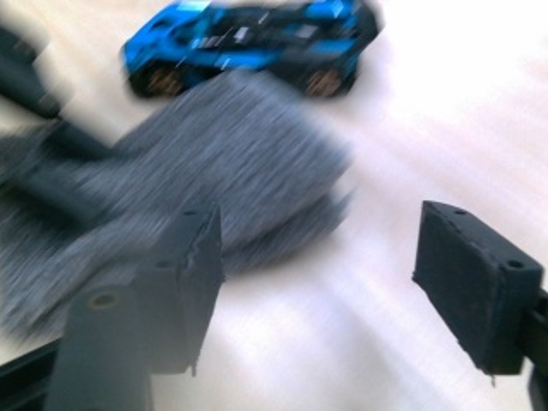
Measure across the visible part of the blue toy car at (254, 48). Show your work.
Actual size ≈ 13.9 cm
Endpoints: (124, 48), (363, 48)
Size in pixels = 363 - 124 = 239 px
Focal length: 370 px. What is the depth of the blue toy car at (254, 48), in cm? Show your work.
Depth = focal length × actual size / size in pixels = 370 × 13.9 / 239 = 21.5 cm
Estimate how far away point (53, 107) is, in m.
0.149
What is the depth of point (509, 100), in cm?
21.4
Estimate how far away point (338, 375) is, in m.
0.133
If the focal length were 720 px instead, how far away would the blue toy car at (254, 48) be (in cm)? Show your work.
Depth = focal length × actual size / size in pixels = 720 × 13.9 / 239 = 41.9 cm
